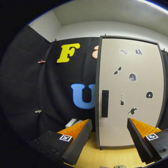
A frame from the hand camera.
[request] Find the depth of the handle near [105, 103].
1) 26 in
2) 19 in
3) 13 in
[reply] 3
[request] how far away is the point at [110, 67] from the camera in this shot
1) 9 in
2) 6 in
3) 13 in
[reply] 3
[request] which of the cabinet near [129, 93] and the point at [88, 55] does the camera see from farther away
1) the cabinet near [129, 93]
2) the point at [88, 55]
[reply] 2
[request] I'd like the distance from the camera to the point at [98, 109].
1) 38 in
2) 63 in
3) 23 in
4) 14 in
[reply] 4
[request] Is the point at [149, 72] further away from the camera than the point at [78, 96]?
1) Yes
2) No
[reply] 2
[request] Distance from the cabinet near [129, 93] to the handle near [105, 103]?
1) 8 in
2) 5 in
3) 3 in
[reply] 2
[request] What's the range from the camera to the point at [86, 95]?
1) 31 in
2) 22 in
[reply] 1
